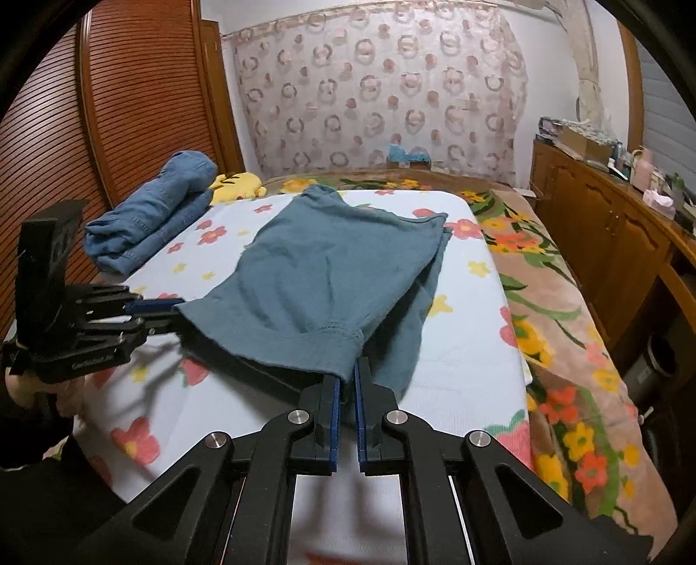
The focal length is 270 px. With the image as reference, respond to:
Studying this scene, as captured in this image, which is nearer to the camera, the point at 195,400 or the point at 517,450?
the point at 517,450

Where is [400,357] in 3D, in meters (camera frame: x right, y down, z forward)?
(0.038, 0.039, 0.188)

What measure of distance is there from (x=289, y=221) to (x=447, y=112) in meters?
1.849

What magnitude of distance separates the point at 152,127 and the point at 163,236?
0.792m

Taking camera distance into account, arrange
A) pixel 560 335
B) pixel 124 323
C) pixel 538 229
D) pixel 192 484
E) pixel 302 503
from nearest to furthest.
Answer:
1. pixel 192 484
2. pixel 302 503
3. pixel 124 323
4. pixel 560 335
5. pixel 538 229

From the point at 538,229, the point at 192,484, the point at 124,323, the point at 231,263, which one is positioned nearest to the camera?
the point at 192,484

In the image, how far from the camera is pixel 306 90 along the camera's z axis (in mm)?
1566

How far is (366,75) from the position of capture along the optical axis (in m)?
1.426

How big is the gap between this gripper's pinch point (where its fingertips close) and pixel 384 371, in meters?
0.057

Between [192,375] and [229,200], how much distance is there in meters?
1.040

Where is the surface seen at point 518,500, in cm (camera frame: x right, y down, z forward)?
(4.6, 5.3, 4.7)

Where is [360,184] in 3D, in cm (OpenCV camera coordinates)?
(7.1, -56.9, 123.4)

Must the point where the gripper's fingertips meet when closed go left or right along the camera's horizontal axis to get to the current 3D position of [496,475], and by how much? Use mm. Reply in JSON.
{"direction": "right", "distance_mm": 38}

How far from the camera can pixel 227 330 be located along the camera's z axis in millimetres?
179

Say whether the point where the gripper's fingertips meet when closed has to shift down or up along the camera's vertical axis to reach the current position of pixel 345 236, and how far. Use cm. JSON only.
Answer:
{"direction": "up", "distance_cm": 11.2}

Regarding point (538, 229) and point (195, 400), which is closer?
point (195, 400)

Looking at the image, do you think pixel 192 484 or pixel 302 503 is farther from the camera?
pixel 302 503

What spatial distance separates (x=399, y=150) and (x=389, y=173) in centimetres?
63.2

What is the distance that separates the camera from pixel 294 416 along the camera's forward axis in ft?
0.263

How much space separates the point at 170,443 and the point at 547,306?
0.714 meters

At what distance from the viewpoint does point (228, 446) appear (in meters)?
0.065

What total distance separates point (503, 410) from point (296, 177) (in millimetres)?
1493

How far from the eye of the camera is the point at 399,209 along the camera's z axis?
1.273 feet

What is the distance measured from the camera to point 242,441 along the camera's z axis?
0.232 ft

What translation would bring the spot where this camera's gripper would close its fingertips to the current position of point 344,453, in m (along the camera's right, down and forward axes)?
(-0.002, 0.056, 0.020)

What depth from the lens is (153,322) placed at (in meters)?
0.169

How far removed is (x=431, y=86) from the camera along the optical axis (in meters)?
1.380
